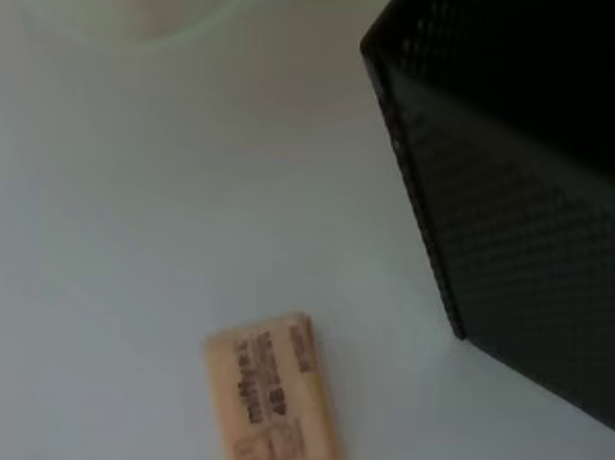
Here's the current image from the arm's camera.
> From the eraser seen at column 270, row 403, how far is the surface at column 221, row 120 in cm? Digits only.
7.2
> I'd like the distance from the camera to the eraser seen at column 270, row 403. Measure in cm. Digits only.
23.7
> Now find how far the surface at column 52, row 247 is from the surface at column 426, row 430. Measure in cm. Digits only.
9.3
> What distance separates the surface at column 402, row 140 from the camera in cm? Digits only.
16.6
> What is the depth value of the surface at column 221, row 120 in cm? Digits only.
27.8
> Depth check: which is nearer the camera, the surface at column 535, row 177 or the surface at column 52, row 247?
surface at column 535, row 177
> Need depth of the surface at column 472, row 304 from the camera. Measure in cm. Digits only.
22.0
